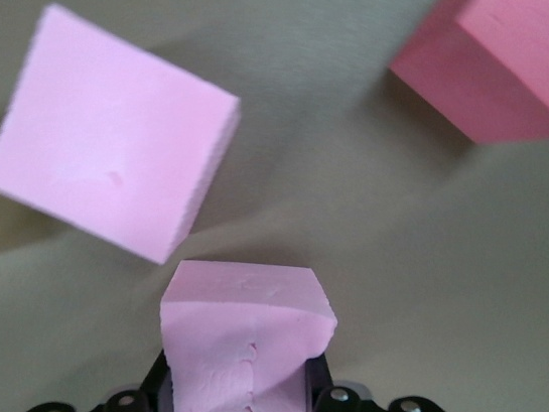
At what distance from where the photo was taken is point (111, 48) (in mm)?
118

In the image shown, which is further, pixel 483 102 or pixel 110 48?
pixel 483 102

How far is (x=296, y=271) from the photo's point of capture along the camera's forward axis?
180 millimetres

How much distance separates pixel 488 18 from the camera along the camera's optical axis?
0.13 meters

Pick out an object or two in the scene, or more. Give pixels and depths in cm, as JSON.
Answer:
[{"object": "pink block", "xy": [241, 369], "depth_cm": 13.4}]

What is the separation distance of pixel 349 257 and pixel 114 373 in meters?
0.13

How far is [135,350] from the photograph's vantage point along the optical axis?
0.19 meters

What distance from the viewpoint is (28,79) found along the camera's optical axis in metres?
0.12

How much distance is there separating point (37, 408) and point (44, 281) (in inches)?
3.54

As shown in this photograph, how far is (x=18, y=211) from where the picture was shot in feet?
0.58

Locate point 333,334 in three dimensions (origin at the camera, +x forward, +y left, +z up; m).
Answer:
(0.197, -0.030, -0.066)

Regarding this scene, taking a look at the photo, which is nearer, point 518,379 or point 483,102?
point 483,102

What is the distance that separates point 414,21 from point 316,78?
53mm

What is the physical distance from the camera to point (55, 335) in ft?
0.60

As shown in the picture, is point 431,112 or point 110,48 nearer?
point 110,48

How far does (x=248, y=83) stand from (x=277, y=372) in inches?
4.90

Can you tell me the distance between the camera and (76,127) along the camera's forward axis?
4.69 inches

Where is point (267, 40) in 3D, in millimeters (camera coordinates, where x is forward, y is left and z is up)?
(180, 3, 75)
